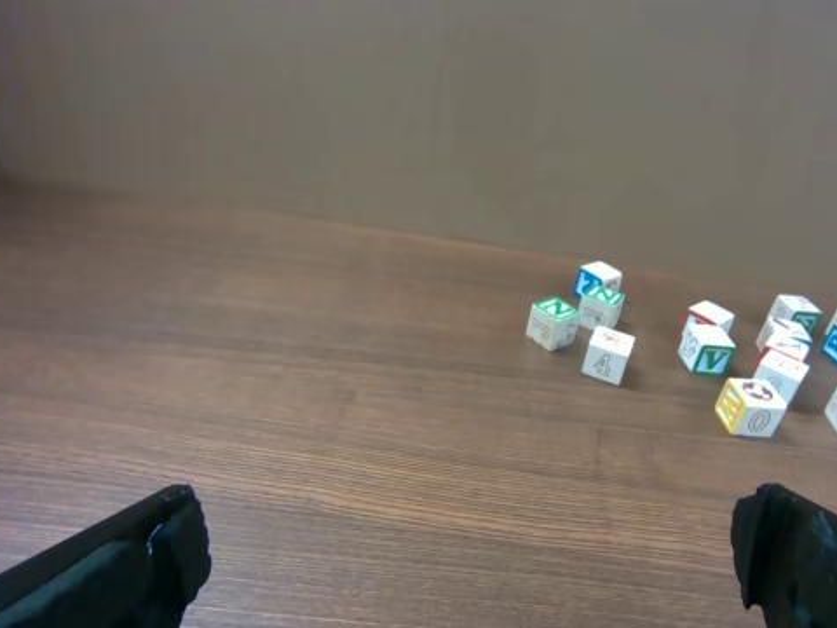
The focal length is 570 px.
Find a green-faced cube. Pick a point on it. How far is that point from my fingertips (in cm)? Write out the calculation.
Where the fingertips would meet: at (472, 515), depth ≈ 9.5 cm
Green-faced cube: at (553, 320), depth ≈ 44.4 cm
Forward = object depth - fingertip depth = 44.4 - 9.5 = 34.9 cm
Right of the fingertips ≈ 6.0 cm
Down from the fingertips ≈ -3.0 cm
Total distance = √(forward² + right² + down²) = √(34.9² + 6.0² + (-3.0)²) = 35.5 cm
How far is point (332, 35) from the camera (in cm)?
52.6
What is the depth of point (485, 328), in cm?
47.0
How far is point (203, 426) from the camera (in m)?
0.332
